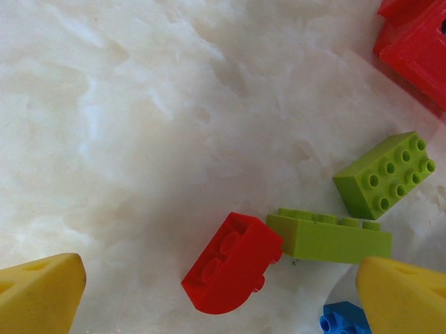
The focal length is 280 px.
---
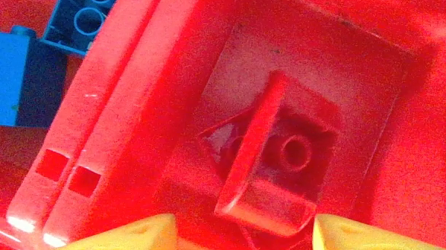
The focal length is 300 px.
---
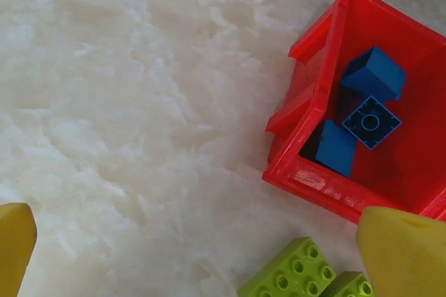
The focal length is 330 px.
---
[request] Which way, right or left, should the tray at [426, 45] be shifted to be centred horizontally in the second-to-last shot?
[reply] Left.
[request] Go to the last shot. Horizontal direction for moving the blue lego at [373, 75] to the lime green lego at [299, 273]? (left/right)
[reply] Left.
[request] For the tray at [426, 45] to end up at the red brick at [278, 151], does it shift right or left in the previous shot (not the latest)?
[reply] Left.
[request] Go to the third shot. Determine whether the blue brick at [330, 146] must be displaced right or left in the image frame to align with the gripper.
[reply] Left.
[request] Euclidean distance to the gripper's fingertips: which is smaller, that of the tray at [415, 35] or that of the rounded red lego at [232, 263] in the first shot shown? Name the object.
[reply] The rounded red lego.
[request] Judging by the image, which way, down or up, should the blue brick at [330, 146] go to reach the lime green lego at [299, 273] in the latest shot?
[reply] Down.
